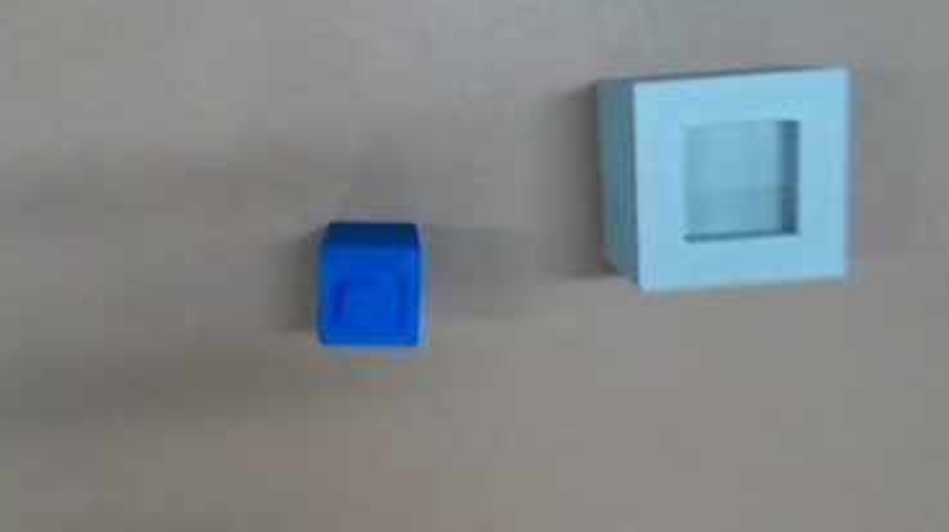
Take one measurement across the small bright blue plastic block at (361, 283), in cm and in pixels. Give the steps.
Real size ≈ 4.5 cm
Endpoints: (317, 283), (420, 283)
Size in the image = 420 - 317 = 103 px
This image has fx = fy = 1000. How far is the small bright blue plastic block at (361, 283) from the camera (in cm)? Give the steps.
Distance from the camera = focal length · real size / size in the image = 1000 · 4.5 / 103 = 43.7 cm
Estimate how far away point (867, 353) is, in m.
0.522
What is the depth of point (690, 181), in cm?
43.3
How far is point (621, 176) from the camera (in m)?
0.457
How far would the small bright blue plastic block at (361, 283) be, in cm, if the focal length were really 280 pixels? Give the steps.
Distance from the camera = focal length · real size / size in the image = 280 · 4.5 / 103 = 12.2 cm
